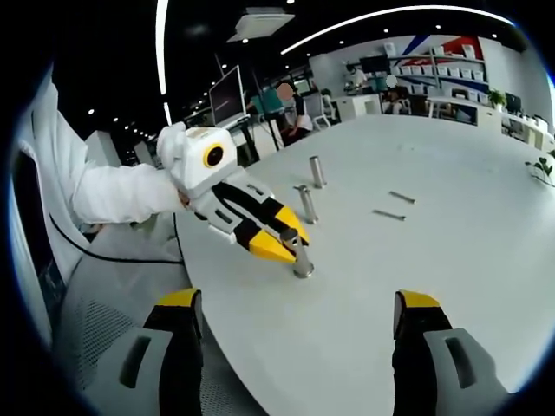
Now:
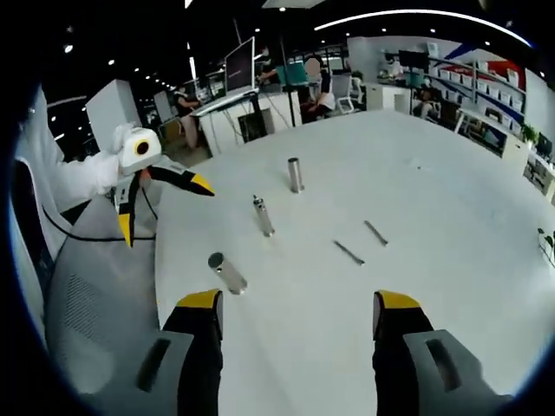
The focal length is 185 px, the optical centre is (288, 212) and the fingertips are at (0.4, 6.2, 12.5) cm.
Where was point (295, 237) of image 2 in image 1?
[338, 217]
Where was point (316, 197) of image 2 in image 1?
[340, 186]
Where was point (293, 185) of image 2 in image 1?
[316, 181]
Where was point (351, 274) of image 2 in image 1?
[397, 230]
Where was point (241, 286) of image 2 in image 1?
[308, 269]
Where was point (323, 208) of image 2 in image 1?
[351, 192]
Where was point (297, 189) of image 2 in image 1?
[320, 185]
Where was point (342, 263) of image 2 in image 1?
[387, 223]
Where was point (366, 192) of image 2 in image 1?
[380, 174]
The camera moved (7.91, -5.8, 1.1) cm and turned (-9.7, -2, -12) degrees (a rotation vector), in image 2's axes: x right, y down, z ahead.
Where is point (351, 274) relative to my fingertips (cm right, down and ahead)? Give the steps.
In image 1: (397, 230)
Lens distortion: too large to triangulate
Depth ≈ 20.6 cm
Right of the camera ≈ 7.7 cm
Down from the camera ≈ 7.4 cm
Offset = (right, down, depth) - fingertips = (7.7, 7.4, 20.6) - (0.4, 6.2, 12.5) = (7.3, 1.2, 8.1) cm
Between the fingers? no
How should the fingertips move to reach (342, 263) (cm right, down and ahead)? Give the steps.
In image 1: (387, 223)
Lens distortion: too large to triangulate
Depth ≈ 22.0 cm
Right of the camera ≈ 6.8 cm
Down from the camera ≈ 6.4 cm
Offset = (right, down, depth) - fingertips = (6.8, 6.4, 22.0) - (0.4, 6.2, 12.5) = (6.4, 0.2, 9.5) cm
Between the fingers? no
